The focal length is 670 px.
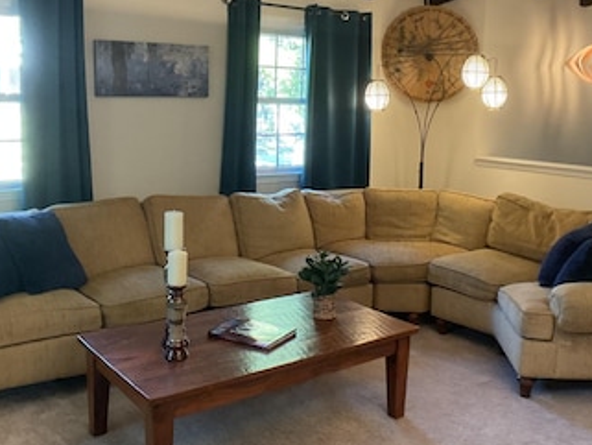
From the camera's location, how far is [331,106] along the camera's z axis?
503 centimetres

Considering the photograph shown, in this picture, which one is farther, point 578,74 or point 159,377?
point 578,74

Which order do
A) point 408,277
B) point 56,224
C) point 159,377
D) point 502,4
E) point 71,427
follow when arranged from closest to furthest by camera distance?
point 159,377 → point 71,427 → point 56,224 → point 408,277 → point 502,4

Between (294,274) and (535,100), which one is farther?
(535,100)

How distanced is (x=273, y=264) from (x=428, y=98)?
2.20 metres

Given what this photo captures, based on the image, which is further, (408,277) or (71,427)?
(408,277)

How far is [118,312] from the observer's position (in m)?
3.39

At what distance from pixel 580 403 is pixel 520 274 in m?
0.89

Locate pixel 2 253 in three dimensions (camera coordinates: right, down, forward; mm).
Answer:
(-1428, 148, 3337)

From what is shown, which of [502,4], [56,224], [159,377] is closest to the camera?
[159,377]

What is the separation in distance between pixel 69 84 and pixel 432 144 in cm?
313

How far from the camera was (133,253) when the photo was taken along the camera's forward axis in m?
4.00

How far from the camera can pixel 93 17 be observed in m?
4.16

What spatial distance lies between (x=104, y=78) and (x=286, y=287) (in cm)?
174

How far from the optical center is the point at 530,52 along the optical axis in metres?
5.90

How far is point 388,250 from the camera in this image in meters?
4.50

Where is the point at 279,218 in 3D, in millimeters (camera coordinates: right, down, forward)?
(-107, -30, 4538)

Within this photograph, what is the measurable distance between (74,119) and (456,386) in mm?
2663

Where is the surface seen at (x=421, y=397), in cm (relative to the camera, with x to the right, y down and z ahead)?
(63, 87, 335)

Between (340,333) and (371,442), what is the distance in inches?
18.9

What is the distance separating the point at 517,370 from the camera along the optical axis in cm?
338

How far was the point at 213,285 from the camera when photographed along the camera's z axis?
3.73 metres

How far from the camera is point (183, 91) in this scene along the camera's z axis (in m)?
4.53
